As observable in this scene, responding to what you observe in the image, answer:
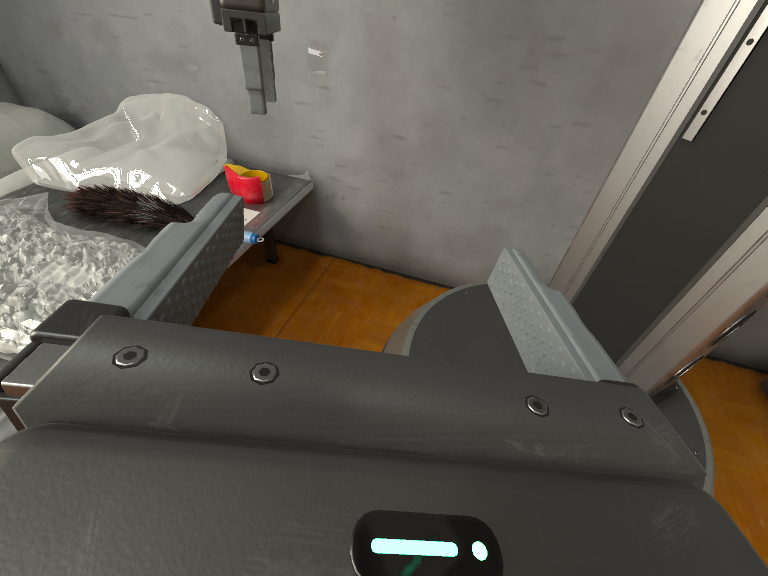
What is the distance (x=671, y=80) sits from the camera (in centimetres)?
37.8

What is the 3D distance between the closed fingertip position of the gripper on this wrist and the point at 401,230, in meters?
0.895

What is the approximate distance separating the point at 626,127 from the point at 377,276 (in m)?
0.718

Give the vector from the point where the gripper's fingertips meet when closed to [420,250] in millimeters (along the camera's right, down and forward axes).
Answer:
(114, -95, 905)

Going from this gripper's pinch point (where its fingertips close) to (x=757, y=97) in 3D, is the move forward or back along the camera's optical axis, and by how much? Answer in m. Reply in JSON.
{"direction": "forward", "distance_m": 0.173}

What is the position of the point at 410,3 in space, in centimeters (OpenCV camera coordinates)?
(5.2, -56.2, 68.6)

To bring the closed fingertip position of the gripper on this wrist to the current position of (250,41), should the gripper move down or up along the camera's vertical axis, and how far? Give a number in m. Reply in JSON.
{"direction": "up", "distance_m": 0.261}

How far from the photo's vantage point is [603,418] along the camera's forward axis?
0.067m

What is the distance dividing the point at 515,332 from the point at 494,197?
821mm

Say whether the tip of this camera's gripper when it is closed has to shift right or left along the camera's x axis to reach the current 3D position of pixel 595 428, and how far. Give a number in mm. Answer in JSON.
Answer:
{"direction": "right", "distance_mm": 43}

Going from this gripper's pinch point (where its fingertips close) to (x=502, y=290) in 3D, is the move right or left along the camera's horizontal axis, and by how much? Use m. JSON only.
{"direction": "right", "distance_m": 0.054}

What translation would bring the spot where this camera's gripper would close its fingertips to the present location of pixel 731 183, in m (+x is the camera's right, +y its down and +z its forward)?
(0.359, -0.088, 0.204)

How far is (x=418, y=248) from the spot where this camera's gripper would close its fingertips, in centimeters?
91.5

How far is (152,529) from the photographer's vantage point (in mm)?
38

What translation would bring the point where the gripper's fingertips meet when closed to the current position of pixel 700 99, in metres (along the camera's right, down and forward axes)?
(0.331, -0.176, 0.208)

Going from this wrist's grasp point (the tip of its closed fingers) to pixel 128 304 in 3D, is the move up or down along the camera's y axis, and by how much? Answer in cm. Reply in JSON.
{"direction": "down", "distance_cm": 2.3}

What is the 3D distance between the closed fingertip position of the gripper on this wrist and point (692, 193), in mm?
428

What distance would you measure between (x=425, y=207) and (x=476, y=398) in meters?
0.932

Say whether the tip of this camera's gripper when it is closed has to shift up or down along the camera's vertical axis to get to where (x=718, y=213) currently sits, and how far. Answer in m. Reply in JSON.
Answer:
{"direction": "up", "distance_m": 0.060}

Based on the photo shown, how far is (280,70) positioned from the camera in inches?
33.32
